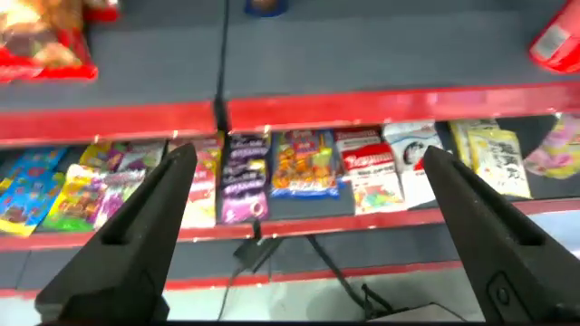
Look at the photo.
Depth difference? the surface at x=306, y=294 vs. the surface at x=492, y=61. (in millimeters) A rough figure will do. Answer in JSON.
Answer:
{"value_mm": 681}
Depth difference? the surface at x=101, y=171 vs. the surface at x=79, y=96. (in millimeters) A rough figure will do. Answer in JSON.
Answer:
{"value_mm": 397}
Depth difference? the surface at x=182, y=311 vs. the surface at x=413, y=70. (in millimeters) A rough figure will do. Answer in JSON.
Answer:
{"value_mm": 671}
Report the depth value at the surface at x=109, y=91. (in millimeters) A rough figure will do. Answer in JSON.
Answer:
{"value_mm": 364}
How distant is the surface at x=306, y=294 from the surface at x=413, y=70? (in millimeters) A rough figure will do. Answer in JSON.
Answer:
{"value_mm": 894}
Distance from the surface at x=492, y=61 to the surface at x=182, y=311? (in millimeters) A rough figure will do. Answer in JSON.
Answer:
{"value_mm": 1108}
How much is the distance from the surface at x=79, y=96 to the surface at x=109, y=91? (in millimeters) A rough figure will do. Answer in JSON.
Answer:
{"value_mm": 36}
